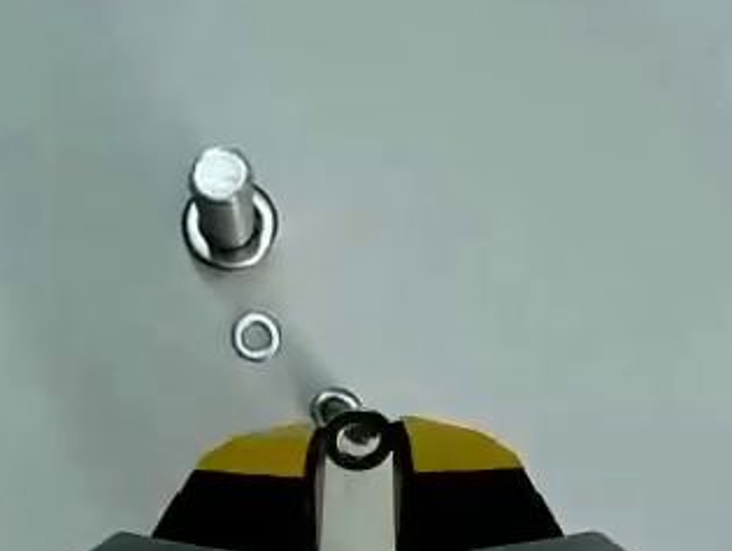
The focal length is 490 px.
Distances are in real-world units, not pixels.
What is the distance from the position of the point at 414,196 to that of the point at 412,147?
0.082ft

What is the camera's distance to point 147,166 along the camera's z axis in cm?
19.8

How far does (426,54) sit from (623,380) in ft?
0.672

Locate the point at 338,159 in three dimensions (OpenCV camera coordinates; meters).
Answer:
(-0.013, -0.053, 0.219)

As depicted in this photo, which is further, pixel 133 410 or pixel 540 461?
pixel 540 461

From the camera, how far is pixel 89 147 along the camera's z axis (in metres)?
0.193

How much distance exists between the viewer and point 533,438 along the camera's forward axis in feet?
0.709

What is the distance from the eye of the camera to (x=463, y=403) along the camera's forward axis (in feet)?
0.693

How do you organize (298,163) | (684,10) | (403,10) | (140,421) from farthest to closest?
(684,10) → (403,10) → (298,163) → (140,421)

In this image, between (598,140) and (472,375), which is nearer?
(472,375)

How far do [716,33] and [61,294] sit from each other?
1.749 feet

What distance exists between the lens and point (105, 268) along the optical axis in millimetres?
187

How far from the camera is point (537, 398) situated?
220 mm

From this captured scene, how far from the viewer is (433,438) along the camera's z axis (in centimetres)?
10.4

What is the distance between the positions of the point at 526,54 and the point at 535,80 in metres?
0.018

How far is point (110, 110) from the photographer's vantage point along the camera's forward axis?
19.8 cm

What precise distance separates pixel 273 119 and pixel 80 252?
107 millimetres

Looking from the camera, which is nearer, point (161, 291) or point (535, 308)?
point (161, 291)

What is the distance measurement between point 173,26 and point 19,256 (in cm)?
13.8

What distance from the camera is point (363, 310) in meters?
0.209

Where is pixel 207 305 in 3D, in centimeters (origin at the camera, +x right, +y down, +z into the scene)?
(-6.4, 1.3, 19.4)

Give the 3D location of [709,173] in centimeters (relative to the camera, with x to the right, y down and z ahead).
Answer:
(24.6, -6.2, 28.1)

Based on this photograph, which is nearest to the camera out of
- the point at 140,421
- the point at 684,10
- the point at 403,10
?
the point at 140,421
